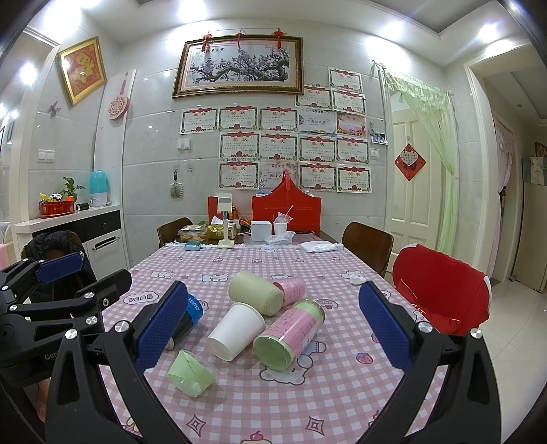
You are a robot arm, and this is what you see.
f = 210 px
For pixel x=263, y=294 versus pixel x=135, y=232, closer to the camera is pixel x=263, y=294.
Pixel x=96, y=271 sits 1018 mm from the camera.
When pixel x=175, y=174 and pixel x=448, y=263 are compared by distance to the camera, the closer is pixel x=448, y=263.
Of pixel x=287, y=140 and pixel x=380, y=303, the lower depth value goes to pixel x=380, y=303.
